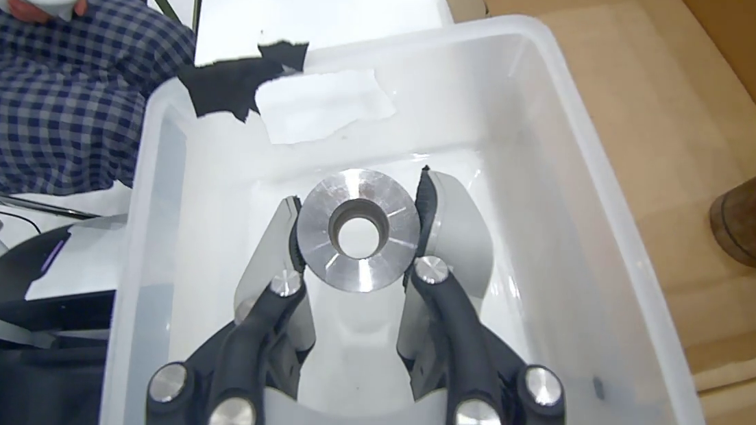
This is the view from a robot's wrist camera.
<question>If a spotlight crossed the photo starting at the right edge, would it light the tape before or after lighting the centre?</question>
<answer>after</answer>
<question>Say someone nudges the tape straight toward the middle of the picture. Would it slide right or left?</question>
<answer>right</answer>
